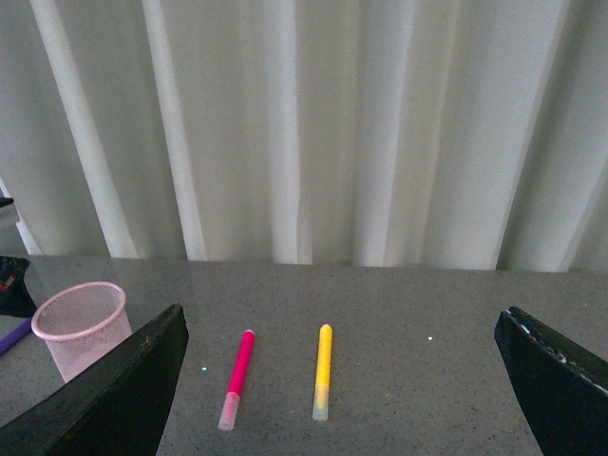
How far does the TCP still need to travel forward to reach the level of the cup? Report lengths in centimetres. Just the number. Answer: 18.1
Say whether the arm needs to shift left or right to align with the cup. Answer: left
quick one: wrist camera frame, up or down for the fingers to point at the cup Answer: down
